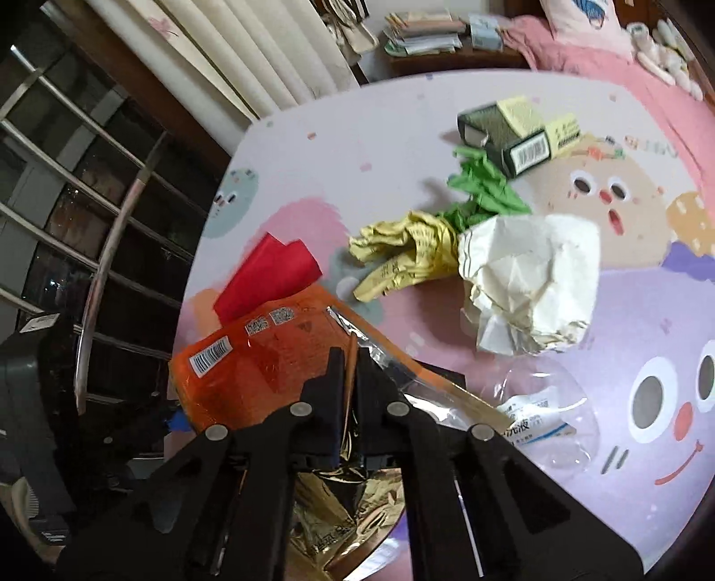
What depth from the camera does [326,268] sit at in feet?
0.911

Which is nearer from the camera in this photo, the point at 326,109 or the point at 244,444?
the point at 244,444

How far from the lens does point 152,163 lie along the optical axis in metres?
0.480

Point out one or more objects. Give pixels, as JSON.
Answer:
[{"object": "orange foil snack bag", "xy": [267, 371]}]

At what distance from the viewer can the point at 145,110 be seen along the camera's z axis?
0.409m

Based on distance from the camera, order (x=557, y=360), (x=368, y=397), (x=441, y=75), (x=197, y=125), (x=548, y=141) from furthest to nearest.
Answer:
(x=197, y=125) > (x=441, y=75) > (x=548, y=141) > (x=557, y=360) > (x=368, y=397)

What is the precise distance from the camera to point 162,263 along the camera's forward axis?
1.744ft

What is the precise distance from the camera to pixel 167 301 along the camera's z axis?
542mm

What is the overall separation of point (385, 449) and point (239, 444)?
4.1 cm

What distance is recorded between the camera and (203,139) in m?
0.514

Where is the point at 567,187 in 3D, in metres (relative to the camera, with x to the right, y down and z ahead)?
(0.225, -0.100, 0.210)

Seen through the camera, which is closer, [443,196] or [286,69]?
[443,196]

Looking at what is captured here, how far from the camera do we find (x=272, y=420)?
0.073m

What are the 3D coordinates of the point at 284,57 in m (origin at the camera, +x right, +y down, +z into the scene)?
(-0.153, -0.518, 0.465)

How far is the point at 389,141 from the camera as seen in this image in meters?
0.325

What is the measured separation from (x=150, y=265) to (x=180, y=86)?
0.387 metres

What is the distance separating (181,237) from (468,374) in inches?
26.03

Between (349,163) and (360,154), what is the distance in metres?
0.019
